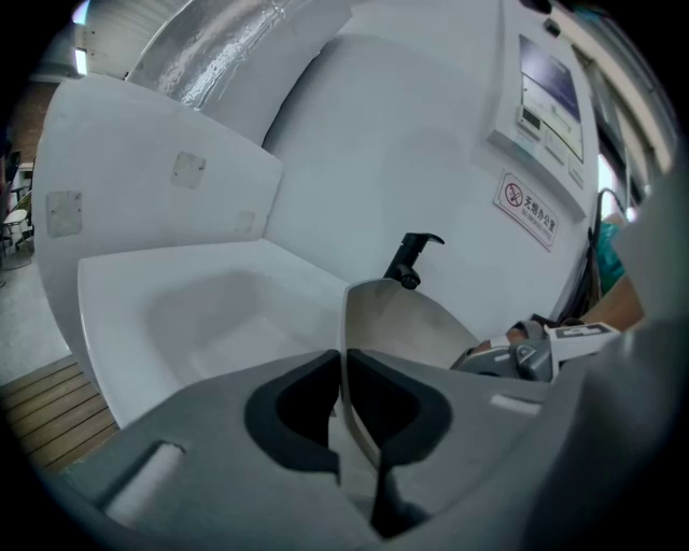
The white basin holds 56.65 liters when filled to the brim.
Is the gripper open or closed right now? The gripper looks closed, with its black fingertips pinched together.
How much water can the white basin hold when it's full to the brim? It holds 56.65 liters when filled to the brim.
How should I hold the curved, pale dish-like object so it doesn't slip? Grip it firmly by its rim and keep it steady as you move it.
Compute the depth of the black handle located at (412, 258) in camera coordinates. A rough figure will do. Close to 0.29m.
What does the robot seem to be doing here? It seems to be handling a curved, pale dish-like object at a white sink, perhaps to wash it.
Give me the range from the camera to the white sink basin located at (206, 312). A rough figure will do. Looks like 0.20m.
If you measured straight from the point at (204, 243) to the white sink basin located at (206, 312) with a ruler, what would you get? A rough figure will do. 0.17m
